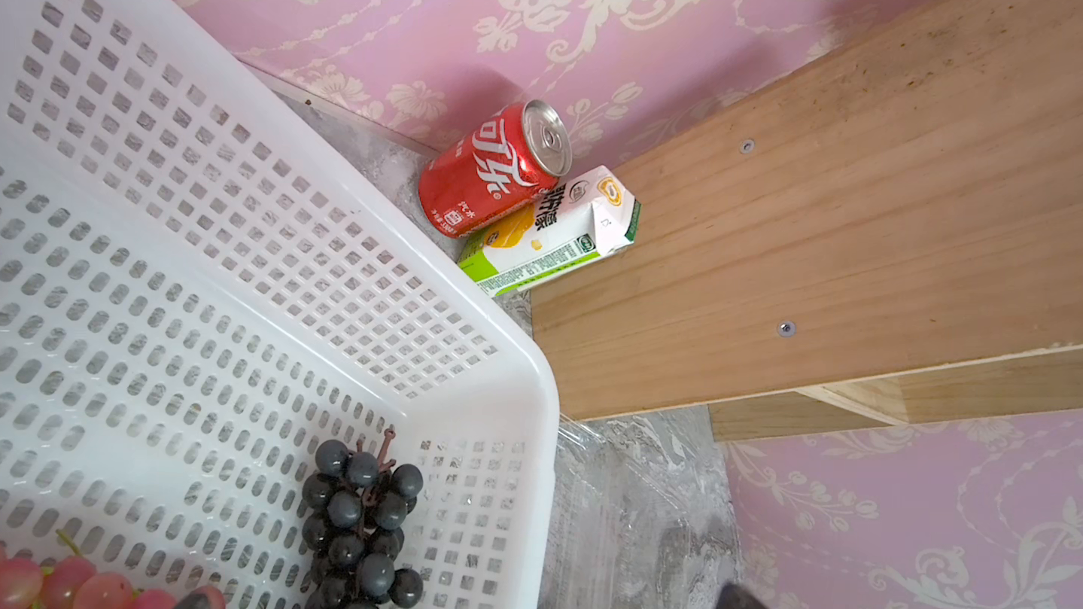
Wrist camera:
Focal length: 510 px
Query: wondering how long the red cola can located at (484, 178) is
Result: Somewhere around 4.8 inches.
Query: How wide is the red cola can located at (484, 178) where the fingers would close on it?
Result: 2.4 inches
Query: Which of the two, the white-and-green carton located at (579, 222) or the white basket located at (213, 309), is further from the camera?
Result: That's the white-and-green carton.
